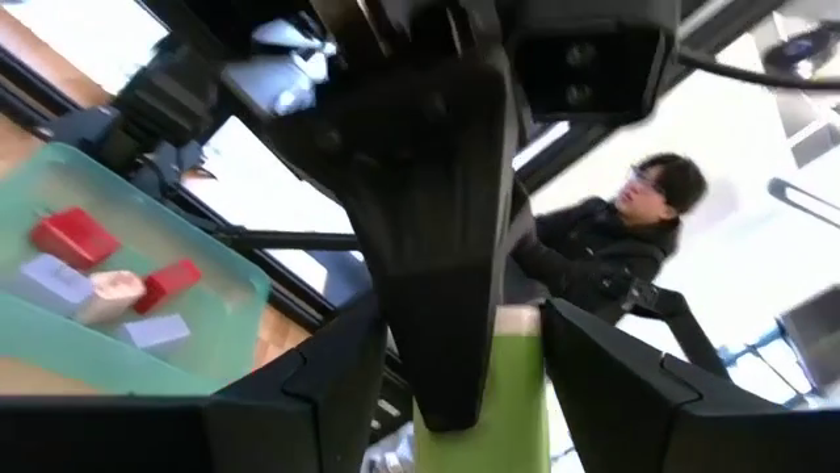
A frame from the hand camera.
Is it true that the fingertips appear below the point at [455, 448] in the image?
No.
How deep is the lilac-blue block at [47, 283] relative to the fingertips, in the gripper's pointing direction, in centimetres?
19.8 cm or so.
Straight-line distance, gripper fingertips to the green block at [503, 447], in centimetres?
approx 3.2 cm
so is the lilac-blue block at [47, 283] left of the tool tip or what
Yes
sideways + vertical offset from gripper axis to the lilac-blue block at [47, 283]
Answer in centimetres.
It's 30.3 cm to the left and 8.7 cm down in the gripper's frame.
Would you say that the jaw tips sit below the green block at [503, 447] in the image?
No.
